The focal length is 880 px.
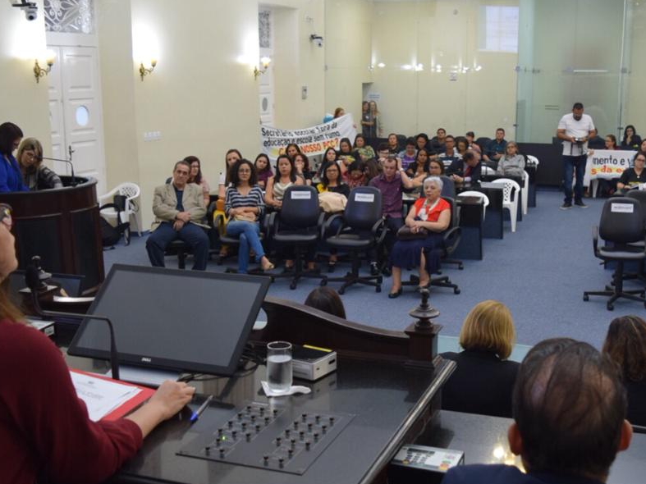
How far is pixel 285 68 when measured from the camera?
1417cm

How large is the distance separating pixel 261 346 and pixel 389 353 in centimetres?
41

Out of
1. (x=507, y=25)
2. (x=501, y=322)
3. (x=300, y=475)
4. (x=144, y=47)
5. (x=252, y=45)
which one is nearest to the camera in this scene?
(x=300, y=475)

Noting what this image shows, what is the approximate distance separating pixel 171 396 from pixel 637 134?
13632 mm

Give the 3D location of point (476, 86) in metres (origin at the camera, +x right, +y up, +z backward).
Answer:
(2.72, 2.75, -15.46)

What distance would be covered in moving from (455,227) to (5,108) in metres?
4.37

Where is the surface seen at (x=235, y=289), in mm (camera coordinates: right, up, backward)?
(-251, -136, -2553)

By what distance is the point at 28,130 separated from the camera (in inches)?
347

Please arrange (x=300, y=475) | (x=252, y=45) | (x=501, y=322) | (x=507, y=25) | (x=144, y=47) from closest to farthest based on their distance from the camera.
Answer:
(x=300, y=475)
(x=501, y=322)
(x=144, y=47)
(x=252, y=45)
(x=507, y=25)

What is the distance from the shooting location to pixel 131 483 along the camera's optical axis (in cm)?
194

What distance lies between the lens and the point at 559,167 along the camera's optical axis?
1479cm

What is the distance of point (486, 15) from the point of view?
15.2 metres

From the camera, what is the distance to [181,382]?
92.1 inches

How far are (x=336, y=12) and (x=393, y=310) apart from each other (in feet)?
29.9

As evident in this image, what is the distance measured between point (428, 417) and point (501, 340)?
0.96 metres

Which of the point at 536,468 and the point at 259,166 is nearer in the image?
the point at 536,468

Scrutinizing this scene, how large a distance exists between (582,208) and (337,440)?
37.9ft

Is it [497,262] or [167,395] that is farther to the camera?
[497,262]

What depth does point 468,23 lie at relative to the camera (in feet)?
50.3

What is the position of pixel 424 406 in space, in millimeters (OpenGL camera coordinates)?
(269, -435, -2304)

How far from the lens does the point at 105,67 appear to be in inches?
410

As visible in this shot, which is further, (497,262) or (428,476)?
(497,262)

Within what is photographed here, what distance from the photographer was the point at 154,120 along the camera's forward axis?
35.2ft
